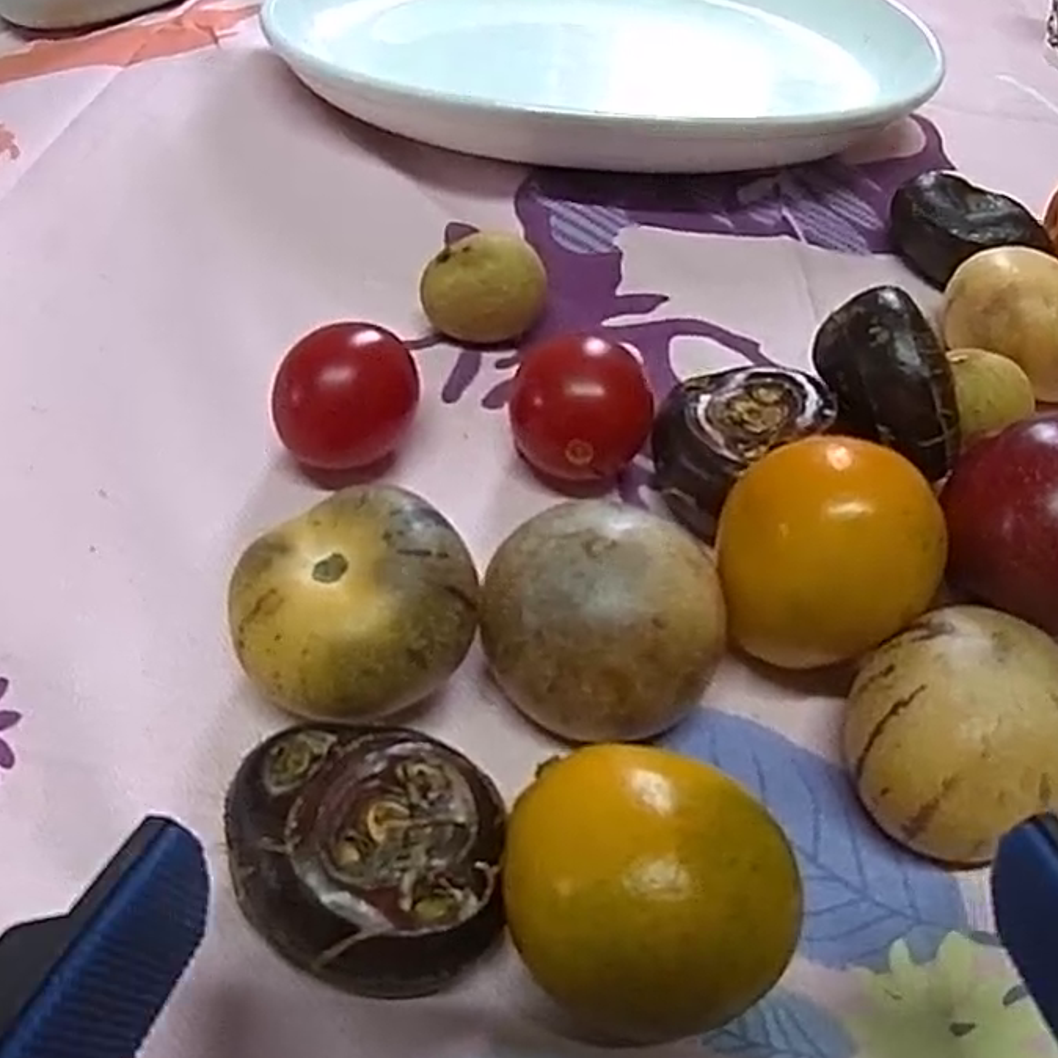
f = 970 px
Operator: If you cut the photo in half but wanted to keep the dark wrinkled fruit at 889,374, which half would you throw away, right or left?
Robot: Left
Operator: If the dark wrinkled fruit at 889,374 were pushed to the left in the image, would it end up nearer the photo's centre?
Robot: Yes
Operator: Does a rightward nudge carry the yellow tomato at 835,531 toward the centre or away from the centre of the image?
Robot: Away from the centre
Operator: In a top-bottom mirrored copy of this photo, which side shows the yellow tomato at 835,531, right or left?
Robot: Right
